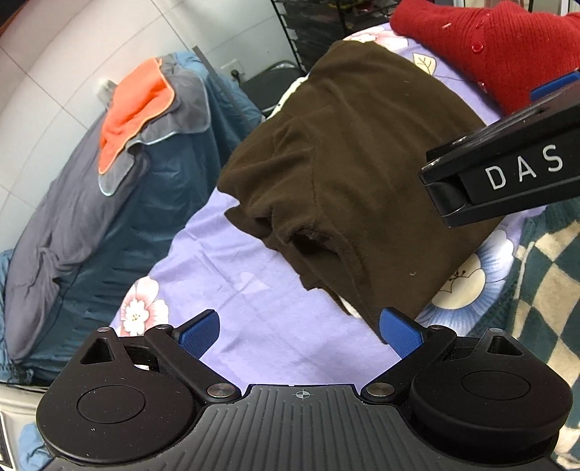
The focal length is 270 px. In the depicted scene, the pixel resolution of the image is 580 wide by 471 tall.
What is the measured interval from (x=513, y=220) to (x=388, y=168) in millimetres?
173

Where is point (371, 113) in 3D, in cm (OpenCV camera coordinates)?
(6.1, -11.1, 20.4)

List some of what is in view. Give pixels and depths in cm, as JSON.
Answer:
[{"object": "dark brown garment", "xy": [355, 163], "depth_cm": 19.6}, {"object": "lilac flowered sheet", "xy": [232, 268], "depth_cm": 34.2}]

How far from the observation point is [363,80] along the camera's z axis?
21.5cm

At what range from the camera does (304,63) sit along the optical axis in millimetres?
1084

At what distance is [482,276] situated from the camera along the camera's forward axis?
0.231 m

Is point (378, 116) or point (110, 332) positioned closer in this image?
point (110, 332)

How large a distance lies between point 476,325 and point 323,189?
0.199 metres

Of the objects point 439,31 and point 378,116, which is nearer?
point 378,116

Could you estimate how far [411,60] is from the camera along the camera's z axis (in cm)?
30.0

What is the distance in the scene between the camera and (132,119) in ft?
1.742

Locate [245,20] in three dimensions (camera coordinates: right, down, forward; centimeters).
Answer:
(-23.7, -100.6, 89.2)

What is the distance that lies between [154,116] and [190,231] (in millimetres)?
341

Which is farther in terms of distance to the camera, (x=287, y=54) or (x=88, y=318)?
(x=287, y=54)

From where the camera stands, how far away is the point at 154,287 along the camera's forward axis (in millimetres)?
387

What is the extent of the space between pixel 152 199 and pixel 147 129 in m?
0.184

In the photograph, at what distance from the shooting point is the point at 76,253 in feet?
1.914

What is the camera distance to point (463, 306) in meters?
0.232
